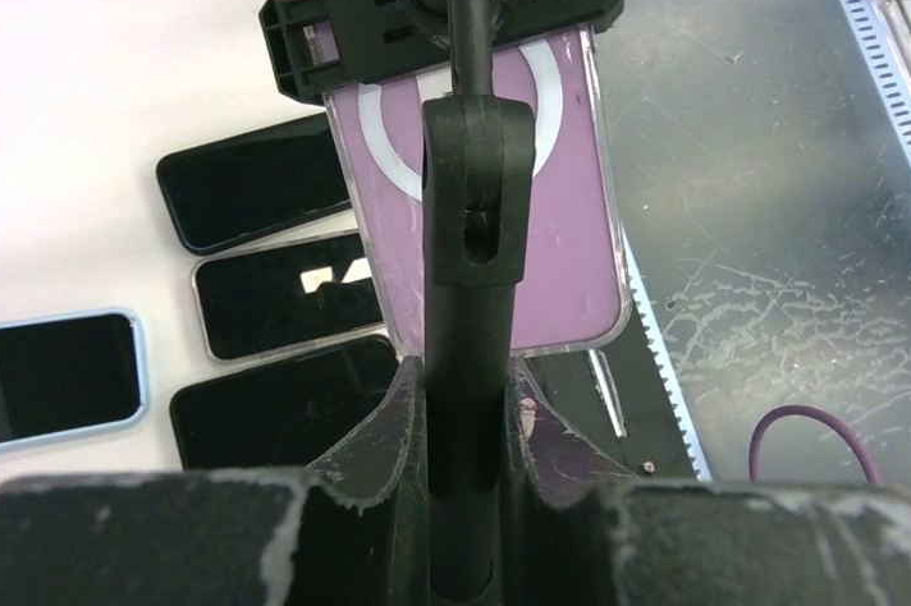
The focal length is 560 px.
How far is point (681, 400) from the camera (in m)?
0.45
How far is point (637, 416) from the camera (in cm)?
43.2
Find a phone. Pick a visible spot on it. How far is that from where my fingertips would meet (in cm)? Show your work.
Where the fingertips would meet: pixel (468, 370), depth ~ 14.9 cm
Phone: pixel (250, 184), depth ~ 39.1 cm
Forward = object depth - fingertip depth = 39.1 - 14.9 = 24.2 cm
Right of the fingertips ~ -15.8 cm
Down from the fingertips ~ -10.1 cm
Distance = sqrt(forward**2 + right**2 + down**2) = sqrt(24.2**2 + (-15.8)**2 + (-10.1)**2) = 30.6 cm
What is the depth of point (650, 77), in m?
0.50
